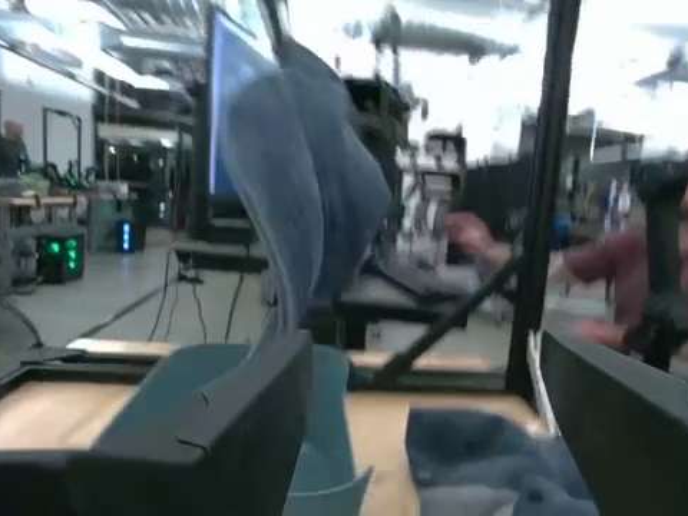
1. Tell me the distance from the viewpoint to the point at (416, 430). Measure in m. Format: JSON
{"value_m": 0.52}
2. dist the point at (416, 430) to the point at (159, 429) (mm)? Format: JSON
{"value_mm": 500}
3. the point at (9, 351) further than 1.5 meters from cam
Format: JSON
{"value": true}
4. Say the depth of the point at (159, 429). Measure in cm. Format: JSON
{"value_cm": 6}
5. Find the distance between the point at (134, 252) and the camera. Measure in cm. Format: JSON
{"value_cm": 635}
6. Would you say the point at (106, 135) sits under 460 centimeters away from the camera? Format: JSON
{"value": false}
